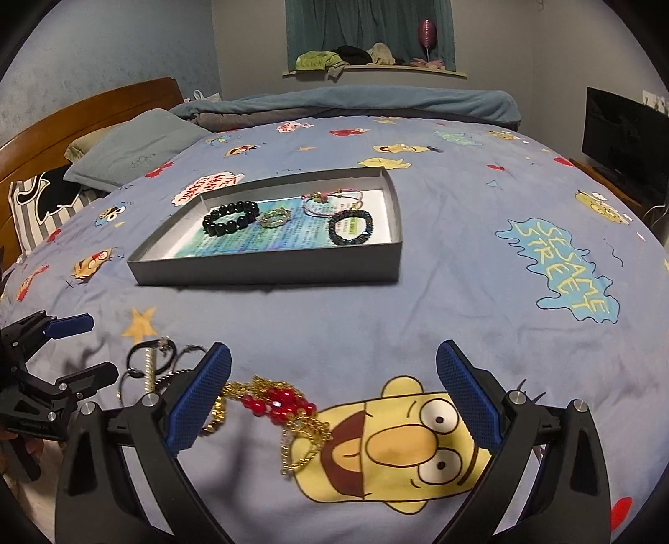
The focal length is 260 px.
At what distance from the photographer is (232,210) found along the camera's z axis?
355 mm

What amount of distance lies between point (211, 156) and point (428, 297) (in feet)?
2.684

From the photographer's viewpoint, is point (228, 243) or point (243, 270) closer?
point (243, 270)

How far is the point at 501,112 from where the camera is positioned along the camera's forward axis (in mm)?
800

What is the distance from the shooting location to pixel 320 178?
0.340m

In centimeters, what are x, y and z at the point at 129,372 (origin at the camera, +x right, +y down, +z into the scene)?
(-17.9, 8.7, 16.3)

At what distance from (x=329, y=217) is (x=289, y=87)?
229.3 centimetres

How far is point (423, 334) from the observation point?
15.5 centimetres

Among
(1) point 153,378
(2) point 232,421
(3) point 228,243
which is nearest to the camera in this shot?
(2) point 232,421

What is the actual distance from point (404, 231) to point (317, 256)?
11.0 cm

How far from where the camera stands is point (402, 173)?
1.268 feet

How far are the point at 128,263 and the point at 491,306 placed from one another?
14.09 inches

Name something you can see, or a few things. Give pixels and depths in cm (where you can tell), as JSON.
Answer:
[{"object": "dark braided bracelet", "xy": [350, 227]}, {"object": "grey shallow box", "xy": [267, 271], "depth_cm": 20.5}, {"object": "wooden headboard", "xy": [75, 117]}, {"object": "red-and-gold necklace", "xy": [284, 408]}, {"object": "blue cartoon-print cover", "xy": [460, 301], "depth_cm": 17.2}, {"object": "black monitor", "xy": [623, 142]}]

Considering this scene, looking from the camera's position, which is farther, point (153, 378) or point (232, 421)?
point (153, 378)

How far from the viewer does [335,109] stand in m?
1.020

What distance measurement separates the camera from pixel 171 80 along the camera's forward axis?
118.2 cm

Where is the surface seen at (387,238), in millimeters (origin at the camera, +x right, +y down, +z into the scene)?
(54, -35, 243)

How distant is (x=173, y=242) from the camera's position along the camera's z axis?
12.26 inches
